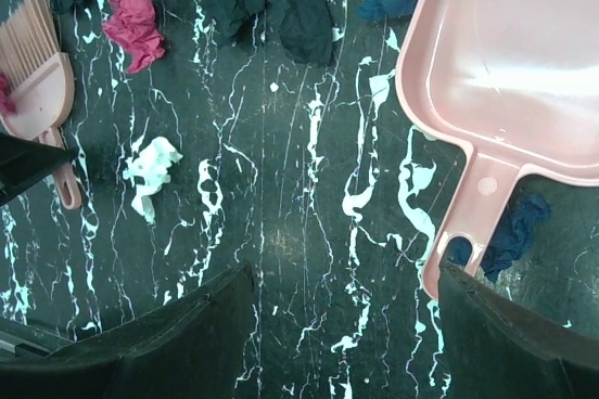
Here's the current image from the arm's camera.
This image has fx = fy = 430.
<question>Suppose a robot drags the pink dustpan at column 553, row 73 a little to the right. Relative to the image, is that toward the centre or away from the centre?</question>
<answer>away from the centre</answer>
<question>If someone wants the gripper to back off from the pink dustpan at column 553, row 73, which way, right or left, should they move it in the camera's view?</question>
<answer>left</answer>
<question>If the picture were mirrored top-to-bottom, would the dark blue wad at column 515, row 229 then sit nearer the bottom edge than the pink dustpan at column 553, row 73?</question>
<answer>no</answer>
